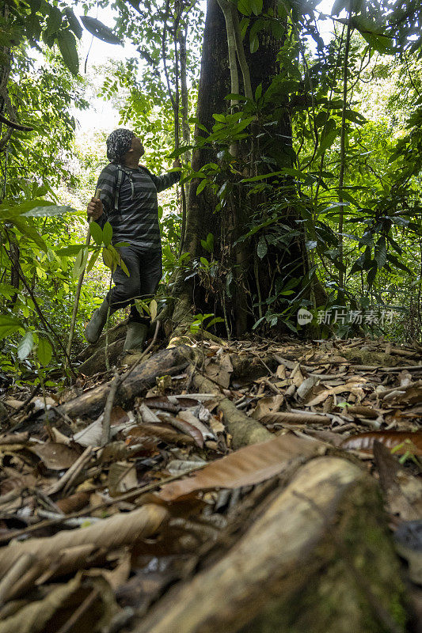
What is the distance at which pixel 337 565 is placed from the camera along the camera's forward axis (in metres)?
0.44

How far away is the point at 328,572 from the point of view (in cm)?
43

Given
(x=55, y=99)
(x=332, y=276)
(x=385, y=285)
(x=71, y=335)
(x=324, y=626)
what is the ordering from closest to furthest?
(x=324, y=626)
(x=71, y=335)
(x=332, y=276)
(x=55, y=99)
(x=385, y=285)

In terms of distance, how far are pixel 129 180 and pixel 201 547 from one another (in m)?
3.27

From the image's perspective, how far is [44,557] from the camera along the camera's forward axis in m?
0.56

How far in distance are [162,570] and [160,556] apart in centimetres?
3

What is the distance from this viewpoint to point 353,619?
1.31 ft

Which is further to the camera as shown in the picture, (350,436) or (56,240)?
(56,240)

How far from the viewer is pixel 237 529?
21.0 inches

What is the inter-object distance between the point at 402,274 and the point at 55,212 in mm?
4464

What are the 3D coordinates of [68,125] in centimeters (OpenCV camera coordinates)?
(-212, -284, 552)

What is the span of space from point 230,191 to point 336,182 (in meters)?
2.23

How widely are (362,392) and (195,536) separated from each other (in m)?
1.01

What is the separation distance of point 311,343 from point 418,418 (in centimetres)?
168

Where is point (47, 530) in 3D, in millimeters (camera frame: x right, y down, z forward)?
(-289, 379, 658)

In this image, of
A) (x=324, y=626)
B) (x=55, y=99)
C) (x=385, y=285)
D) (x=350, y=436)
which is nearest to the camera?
(x=324, y=626)

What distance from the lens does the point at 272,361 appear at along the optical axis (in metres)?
1.88

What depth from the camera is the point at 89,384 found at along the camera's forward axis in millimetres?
2494

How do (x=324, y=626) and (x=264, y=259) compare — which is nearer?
(x=324, y=626)

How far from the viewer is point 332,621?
0.39 meters

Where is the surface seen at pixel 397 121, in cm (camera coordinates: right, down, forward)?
(300, -314, 597)

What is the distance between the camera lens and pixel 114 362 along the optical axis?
3389mm

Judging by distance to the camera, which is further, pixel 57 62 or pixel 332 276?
pixel 57 62
